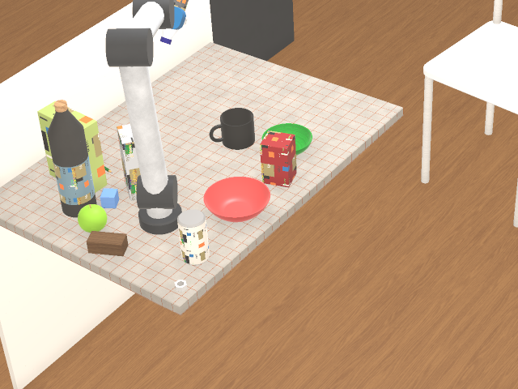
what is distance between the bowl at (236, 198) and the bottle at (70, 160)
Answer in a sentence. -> I'd say 0.4 m.
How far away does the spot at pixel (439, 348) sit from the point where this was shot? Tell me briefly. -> About 3.5 m from the camera.
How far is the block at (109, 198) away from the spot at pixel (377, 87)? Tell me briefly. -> Around 1.9 m.
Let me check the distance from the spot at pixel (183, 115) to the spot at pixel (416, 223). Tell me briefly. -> 1.0 m
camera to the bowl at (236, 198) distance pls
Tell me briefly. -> Depth: 3.0 m.
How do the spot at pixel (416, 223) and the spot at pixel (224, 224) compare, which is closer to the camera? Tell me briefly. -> Closer: the spot at pixel (224, 224)
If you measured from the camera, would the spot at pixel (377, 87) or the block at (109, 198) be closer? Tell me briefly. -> The block at (109, 198), I think.
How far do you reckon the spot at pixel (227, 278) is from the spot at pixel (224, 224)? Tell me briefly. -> Looks like 0.9 m.
